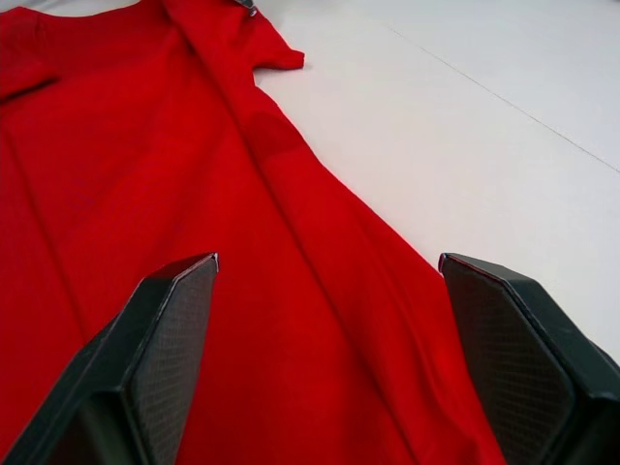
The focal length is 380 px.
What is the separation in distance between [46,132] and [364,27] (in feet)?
0.930

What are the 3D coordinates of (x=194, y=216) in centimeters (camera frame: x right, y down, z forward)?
(-6.0, -0.7, 19.5)

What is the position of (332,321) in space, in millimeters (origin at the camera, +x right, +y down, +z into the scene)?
(9, 38, 160)

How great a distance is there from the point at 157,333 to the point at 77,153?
0.667 feet

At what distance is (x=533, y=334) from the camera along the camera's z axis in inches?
2.44

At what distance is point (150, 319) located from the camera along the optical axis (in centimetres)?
6.4

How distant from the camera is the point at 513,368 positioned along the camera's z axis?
0.067 metres

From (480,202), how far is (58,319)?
213 mm

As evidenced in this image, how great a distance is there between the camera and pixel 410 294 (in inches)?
6.45

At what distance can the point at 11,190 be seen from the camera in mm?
203

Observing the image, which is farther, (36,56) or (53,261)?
(36,56)

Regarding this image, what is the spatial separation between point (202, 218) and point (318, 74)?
170 mm

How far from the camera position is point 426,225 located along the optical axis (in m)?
0.199

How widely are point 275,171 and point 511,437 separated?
6.63 inches

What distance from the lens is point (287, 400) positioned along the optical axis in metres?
0.136

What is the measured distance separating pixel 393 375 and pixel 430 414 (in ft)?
0.058

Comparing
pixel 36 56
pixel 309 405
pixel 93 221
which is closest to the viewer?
pixel 309 405

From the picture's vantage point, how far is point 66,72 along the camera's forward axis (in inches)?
10.38

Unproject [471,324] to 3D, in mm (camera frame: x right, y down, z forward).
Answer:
(36, 21, 84)

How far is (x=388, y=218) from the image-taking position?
0.202 m

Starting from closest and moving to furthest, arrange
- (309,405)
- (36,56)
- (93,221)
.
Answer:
(309,405) < (93,221) < (36,56)

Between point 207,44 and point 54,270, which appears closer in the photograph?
point 54,270

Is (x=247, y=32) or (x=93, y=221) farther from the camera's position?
(x=247, y=32)
